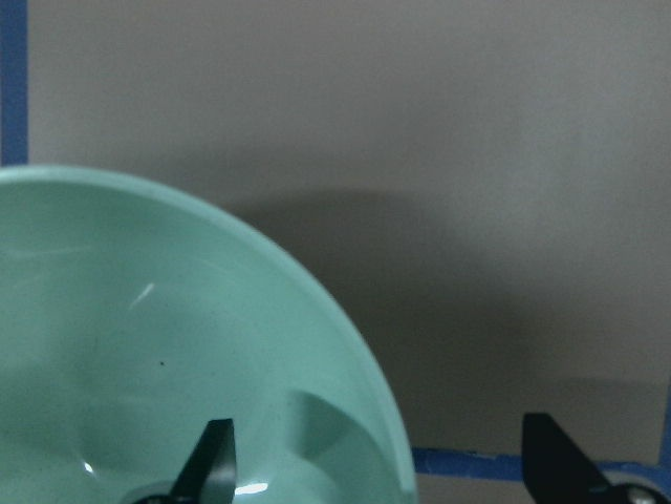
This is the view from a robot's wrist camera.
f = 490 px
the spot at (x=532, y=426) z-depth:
139 mm
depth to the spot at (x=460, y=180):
164 mm
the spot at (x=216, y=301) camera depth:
163 mm
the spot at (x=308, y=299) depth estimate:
166 mm
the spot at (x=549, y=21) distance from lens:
157 mm
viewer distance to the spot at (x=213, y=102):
163 mm
